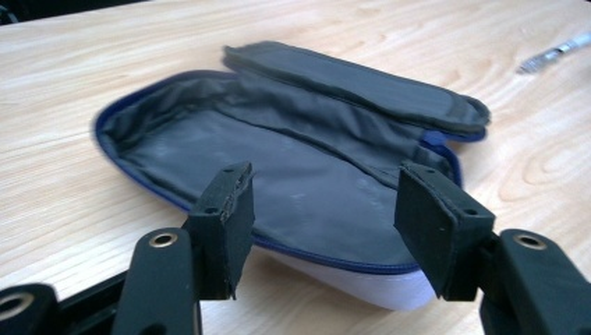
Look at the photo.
Q1. Tell me how far into the scene pixel [446, 55] sits, measured from the camera. Measure in centimetres. Reply in plain English.
A1. About 33.3 centimeters.

Q2. Can you tell how far pixel [443, 237] is from the camera? Measure in centimetres. Reply in plain English.
A2. It's roughly 7.6 centimeters from the lens.

Q3. camera to pixel [298, 131] distance pls
Measure in centimetres. Reply in plain English.
A3. It's roughly 23.5 centimeters from the lens.

Q4. How far back from the lens is pixel [544, 286]? Measure in centimetres. Reply in plain English.
A4. 5.4 centimeters or so.

Q5. Measure pixel [298, 131] to pixel [446, 55], straight line. Measure in centimetres. Reply in plain English.
A5. It comes to 21.5 centimeters.

Q6. I'd like the distance from the camera to pixel [82, 268]. Measure in centimetres. Reply in plain English.
A6. Its depth is about 17.3 centimeters.

Q7. How far is pixel [443, 237] to pixel [322, 116]? Measure in centimetres. Reply in plain English.
A7. Approximately 16.8 centimeters.

Q8. Quick one: depth of pixel [390, 136]? Measure in centimetres. Reply in plain English.
A8. Its depth is about 21.8 centimeters.

